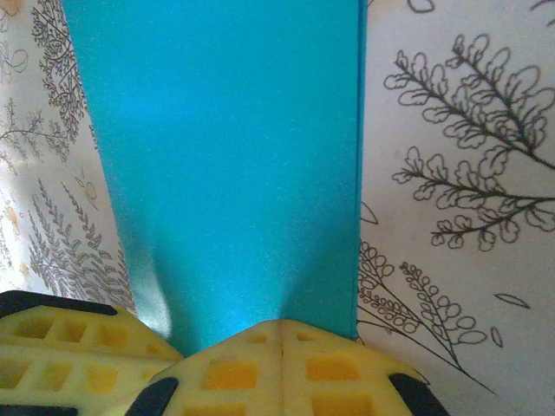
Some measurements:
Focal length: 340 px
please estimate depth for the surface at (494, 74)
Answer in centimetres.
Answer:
About 4.9 cm from the camera.
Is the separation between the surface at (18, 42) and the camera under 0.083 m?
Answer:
no
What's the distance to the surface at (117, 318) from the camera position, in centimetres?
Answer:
Roughly 12.5 cm from the viewpoint.
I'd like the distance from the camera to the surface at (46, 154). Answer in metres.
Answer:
It's about 0.154 m away.
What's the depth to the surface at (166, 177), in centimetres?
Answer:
10.3 cm.
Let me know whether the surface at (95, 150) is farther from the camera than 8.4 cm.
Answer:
yes
